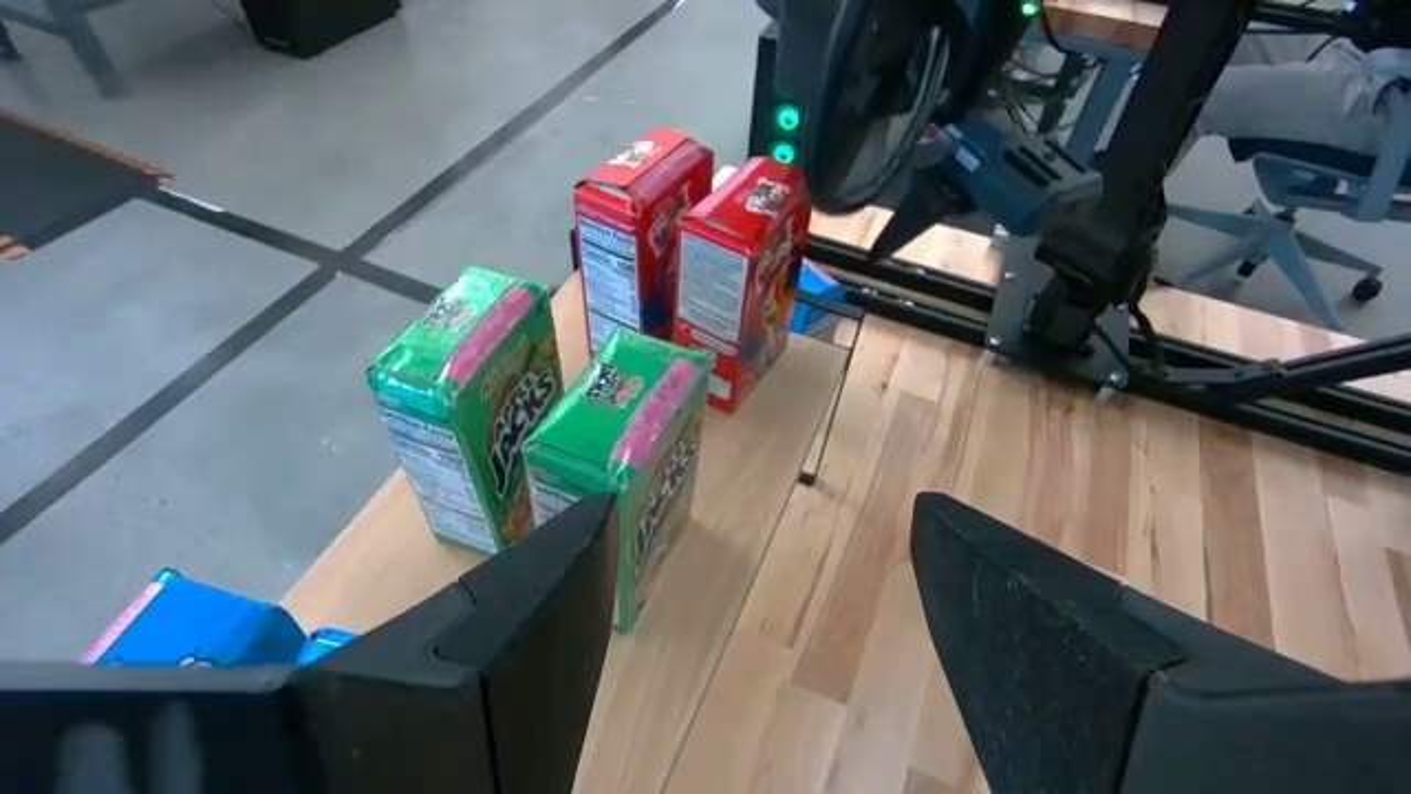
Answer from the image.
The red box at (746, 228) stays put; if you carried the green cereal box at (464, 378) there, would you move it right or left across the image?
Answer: right
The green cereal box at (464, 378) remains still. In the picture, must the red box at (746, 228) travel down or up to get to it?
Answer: down
